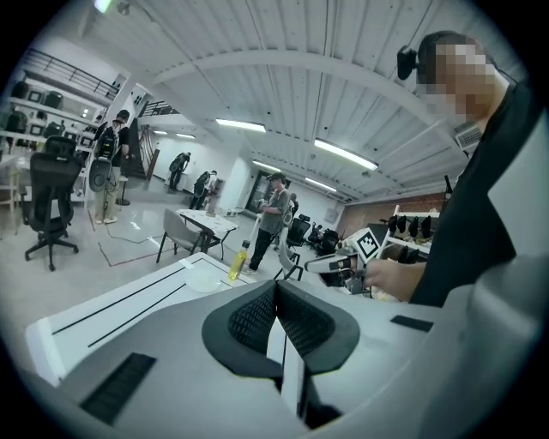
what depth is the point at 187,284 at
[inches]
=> 16.5
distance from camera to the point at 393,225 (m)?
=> 1.722
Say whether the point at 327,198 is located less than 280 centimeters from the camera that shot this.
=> no
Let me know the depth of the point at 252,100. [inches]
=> 81.4
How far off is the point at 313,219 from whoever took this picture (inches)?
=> 197.5
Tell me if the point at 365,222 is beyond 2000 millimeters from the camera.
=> yes
